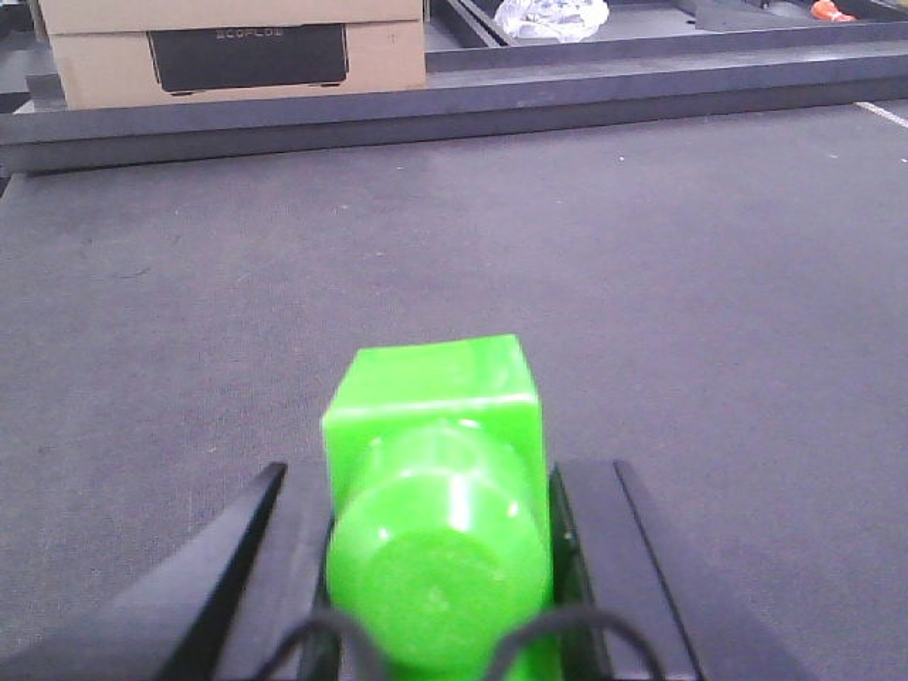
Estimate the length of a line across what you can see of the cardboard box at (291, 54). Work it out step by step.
Actual span ≈ 46.3 cm
Edge pixels: (54, 54), (423, 54)
Span in the image = 423 - 54 = 369 px
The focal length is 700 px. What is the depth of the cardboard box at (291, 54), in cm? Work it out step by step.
Depth = focal length * actual span / span in the image = 700 * 46.3 / 369 = 87.8 cm
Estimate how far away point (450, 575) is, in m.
0.089
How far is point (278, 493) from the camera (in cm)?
10.9
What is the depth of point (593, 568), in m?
0.086
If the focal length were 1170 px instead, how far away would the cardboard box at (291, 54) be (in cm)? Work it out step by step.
Depth = focal length * actual span / span in the image = 1170 * 46.3 / 369 = 146.8 cm
